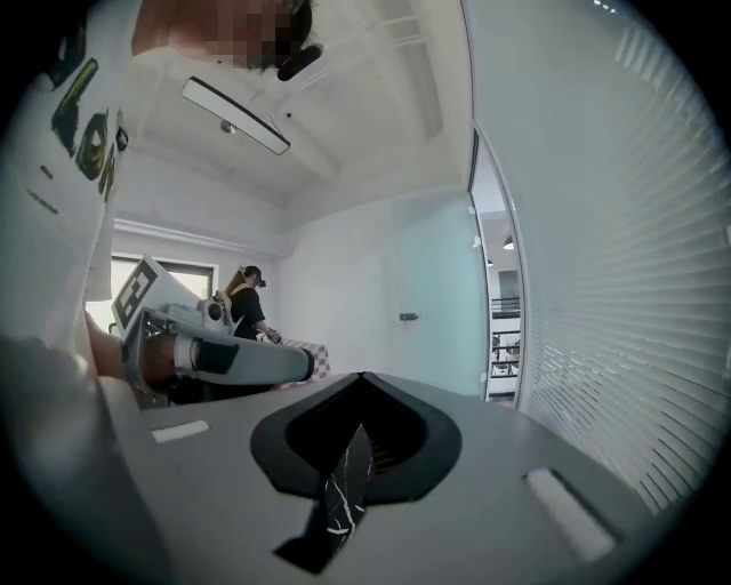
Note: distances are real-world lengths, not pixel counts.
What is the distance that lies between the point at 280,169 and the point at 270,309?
2358 mm

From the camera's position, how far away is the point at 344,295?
2229mm

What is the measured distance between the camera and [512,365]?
5.250 feet

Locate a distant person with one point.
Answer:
(243,299)

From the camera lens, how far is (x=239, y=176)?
2.14 metres

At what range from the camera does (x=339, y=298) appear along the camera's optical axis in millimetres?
2256

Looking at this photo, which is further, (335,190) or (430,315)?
(335,190)

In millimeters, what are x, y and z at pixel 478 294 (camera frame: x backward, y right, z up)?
(-1583, 1142, -55)

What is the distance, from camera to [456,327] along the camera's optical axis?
5.394ft

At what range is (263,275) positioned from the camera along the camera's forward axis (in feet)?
9.05

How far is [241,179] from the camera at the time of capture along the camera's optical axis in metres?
2.19

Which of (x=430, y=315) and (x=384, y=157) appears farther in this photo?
(x=384, y=157)

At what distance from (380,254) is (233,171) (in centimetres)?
270.2

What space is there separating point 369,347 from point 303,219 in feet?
7.49

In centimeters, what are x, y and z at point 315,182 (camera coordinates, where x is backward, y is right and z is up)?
(-267.3, -88.0, 186.4)

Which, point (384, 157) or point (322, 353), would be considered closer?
point (322, 353)

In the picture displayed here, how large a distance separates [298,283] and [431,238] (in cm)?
202.8

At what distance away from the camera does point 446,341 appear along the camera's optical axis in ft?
5.50
